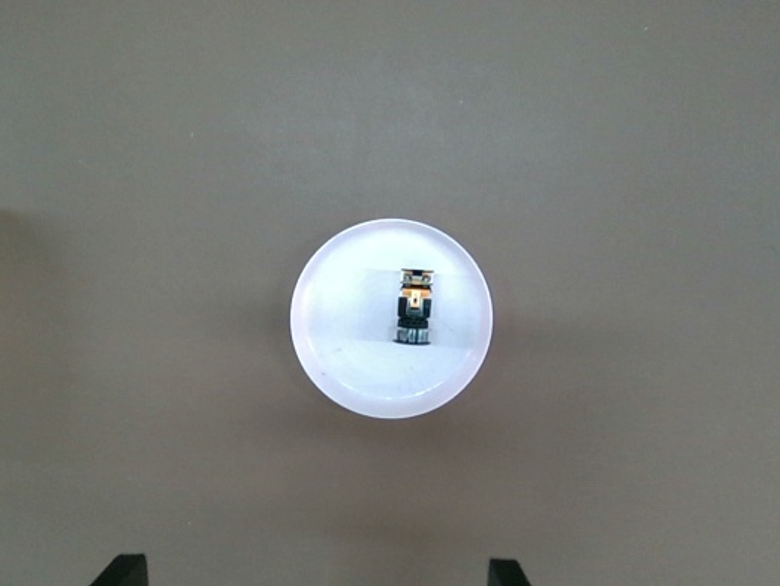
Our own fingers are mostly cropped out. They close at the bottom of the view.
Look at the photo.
What is the remaining forward travel for the fingers to reach the plate near (376,375), in cm? No need to be exact. Just the number.
40
To center the gripper on the plate near (376,375), go left or right?
right
